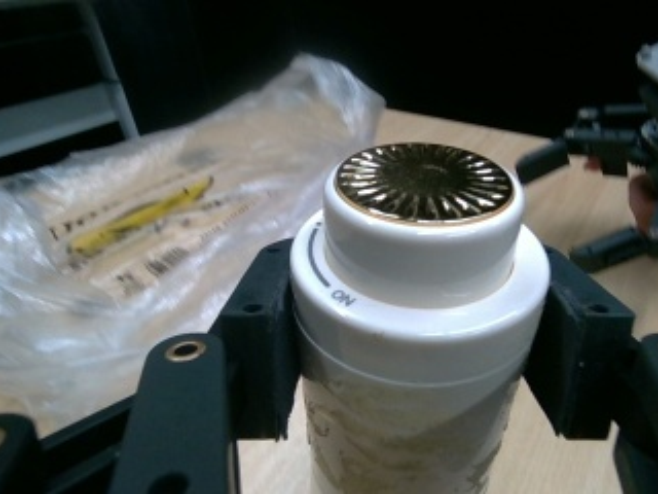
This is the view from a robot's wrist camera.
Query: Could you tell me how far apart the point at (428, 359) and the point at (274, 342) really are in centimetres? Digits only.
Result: 2.6
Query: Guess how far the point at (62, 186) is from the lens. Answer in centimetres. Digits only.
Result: 37.0
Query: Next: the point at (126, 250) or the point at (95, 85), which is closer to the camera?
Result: point at (126, 250)
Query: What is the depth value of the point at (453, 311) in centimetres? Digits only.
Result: 7.0
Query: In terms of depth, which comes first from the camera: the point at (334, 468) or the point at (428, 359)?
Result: point at (428, 359)
